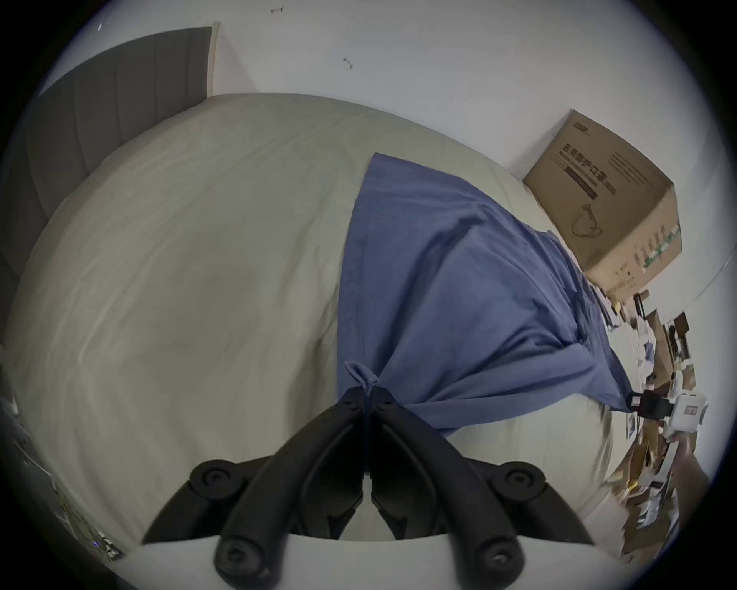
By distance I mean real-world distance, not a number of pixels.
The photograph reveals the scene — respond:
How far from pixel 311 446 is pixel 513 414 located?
0.632ft

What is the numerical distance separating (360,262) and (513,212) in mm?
455

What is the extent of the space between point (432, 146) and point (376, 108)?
1.247 ft

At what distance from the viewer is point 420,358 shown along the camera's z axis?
0.533 ft

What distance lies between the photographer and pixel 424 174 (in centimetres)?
32.7

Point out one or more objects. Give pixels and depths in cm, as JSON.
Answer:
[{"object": "beige bedsheet", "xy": [180, 260], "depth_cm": 14.9}, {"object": "blue shirt", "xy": [458, 288], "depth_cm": 20.7}]

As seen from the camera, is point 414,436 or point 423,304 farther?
point 423,304

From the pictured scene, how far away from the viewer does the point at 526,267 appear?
0.258 meters

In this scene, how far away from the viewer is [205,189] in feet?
0.653

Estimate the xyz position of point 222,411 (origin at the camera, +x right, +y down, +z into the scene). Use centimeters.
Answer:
(-9.7, 7.6, 11.0)

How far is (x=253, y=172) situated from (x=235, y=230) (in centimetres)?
11.7

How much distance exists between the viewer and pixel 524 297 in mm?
224

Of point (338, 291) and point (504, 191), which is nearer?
point (338, 291)

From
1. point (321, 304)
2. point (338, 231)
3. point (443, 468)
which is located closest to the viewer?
point (443, 468)

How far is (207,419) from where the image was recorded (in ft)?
0.339

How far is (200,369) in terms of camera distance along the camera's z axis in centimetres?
11.8

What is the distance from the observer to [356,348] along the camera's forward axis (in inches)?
6.22

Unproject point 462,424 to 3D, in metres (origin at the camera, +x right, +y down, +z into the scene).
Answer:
(0.072, 0.099, 0.139)
